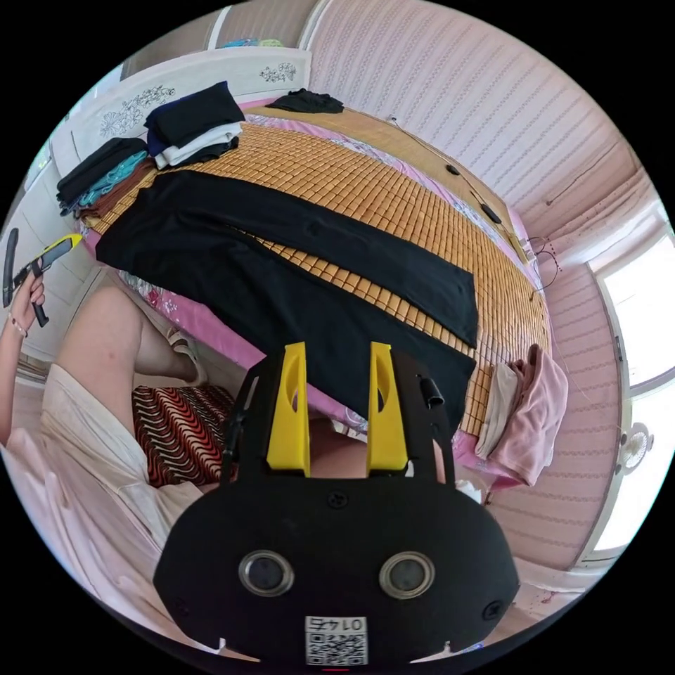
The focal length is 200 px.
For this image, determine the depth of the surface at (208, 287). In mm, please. Roughly 320mm.
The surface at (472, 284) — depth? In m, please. Somewhere near 0.514m.
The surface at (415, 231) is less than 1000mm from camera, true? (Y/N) Y
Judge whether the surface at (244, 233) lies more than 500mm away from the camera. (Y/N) N
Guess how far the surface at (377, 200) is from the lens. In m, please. Depth: 0.511m.
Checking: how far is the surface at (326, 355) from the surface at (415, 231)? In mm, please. About 465mm apart.
